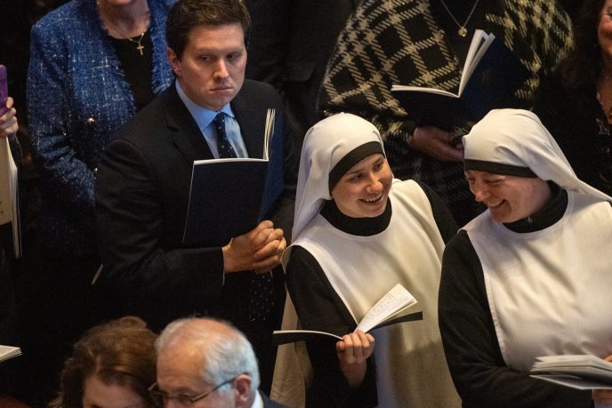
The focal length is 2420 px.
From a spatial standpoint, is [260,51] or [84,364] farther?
[260,51]

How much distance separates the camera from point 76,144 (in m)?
9.99

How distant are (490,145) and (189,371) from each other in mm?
1174

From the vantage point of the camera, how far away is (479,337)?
7.24 metres

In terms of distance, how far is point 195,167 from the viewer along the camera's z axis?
7.32 metres

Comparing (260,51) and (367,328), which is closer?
(367,328)

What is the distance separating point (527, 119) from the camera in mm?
7320

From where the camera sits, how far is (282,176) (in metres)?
8.84

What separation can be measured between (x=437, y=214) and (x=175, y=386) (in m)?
1.72

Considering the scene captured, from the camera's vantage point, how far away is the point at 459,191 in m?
9.50

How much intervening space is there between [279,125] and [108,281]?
1.07 metres

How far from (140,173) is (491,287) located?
4.30 ft

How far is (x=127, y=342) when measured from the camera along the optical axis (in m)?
7.06

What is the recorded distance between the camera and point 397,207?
8039 millimetres

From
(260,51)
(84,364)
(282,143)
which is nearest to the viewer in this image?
(84,364)

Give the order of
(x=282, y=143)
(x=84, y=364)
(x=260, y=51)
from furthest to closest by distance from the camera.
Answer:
(x=260, y=51)
(x=282, y=143)
(x=84, y=364)

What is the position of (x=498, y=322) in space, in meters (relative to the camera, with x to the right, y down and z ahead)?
(0.58, 0.35, 7.27)

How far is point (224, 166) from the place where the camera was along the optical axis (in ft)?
24.3

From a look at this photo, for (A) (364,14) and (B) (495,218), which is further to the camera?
(A) (364,14)

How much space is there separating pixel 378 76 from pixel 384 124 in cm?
20

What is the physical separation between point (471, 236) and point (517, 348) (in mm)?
408

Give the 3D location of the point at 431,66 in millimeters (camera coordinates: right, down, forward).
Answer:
(490, -537, 9432)

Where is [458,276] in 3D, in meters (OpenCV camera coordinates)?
(0.46, 0.22, 7.36)
